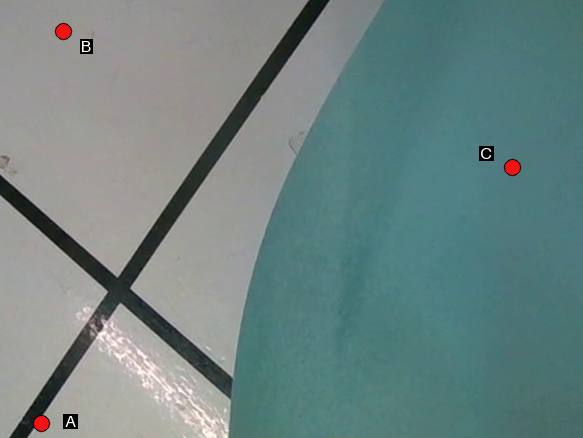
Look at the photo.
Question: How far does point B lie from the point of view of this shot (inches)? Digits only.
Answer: 5.3

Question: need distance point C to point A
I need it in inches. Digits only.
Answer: 4.7

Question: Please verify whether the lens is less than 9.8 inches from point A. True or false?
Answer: True.

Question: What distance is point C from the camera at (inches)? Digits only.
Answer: 4.0

